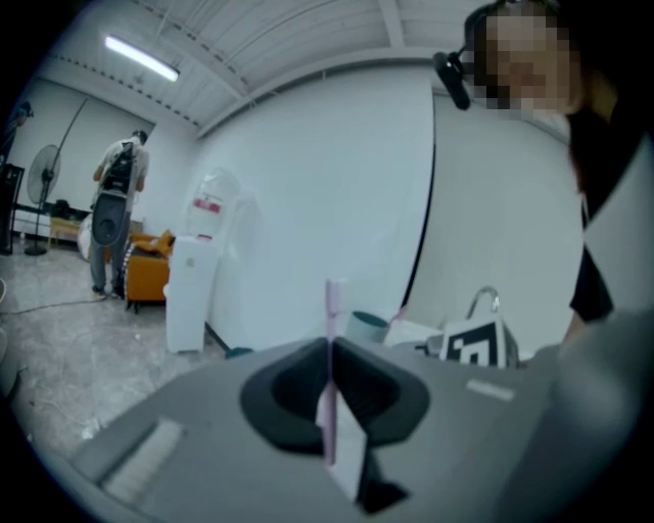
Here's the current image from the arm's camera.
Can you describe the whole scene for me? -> A black gripper holds a thin lilac stick-like object above a grey surface, with a bag bearing a black-and-white pattern further back. A person in dark clothing is close by on the right, while another person stands at the back left near a standing fan and an orange chair. The room has white walls, a grey floor and a bright tube light on the ceiling.
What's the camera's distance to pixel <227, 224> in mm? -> 1092 millimetres.
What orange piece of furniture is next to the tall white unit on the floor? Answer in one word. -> Chair
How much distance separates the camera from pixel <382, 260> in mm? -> 624 millimetres.
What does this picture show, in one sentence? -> It shows a wide-angle view from a gripper holding a slim lilac object over a grey surface in a white-walled room with two people in it.
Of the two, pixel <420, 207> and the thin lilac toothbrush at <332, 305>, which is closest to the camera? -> The thin lilac toothbrush at <332, 305>.
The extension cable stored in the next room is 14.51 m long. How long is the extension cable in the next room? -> 14.51 m
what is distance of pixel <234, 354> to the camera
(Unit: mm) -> 788 millimetres.
